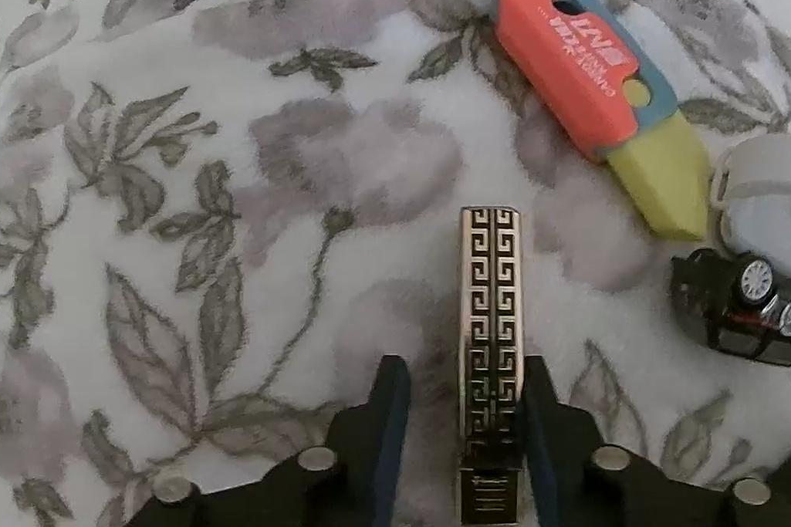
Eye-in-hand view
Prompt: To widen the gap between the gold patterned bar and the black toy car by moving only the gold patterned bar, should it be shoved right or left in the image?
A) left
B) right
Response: A

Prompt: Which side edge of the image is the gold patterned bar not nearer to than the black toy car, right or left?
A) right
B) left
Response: A

